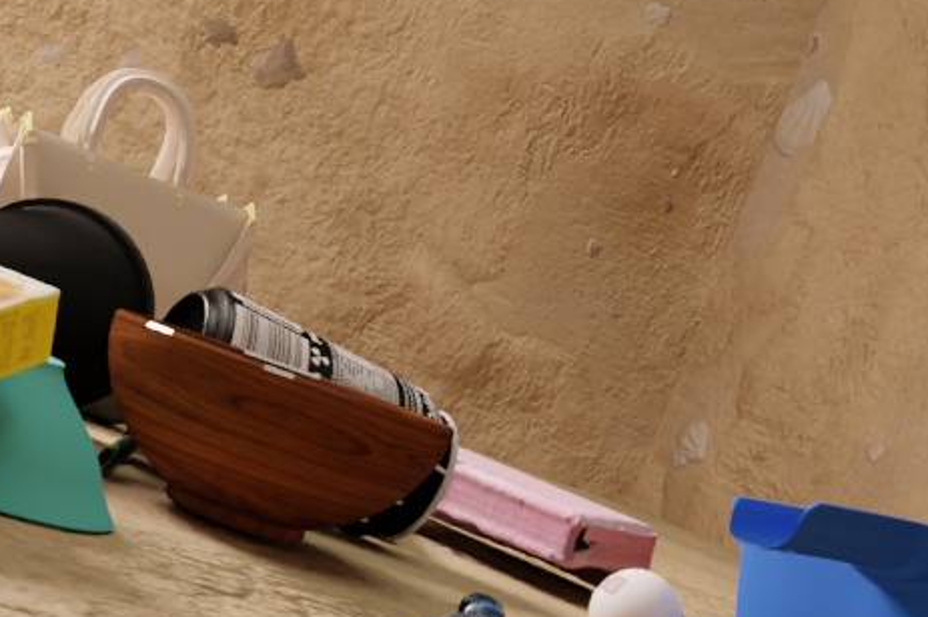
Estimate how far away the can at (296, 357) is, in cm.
88.6
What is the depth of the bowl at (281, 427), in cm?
75.7
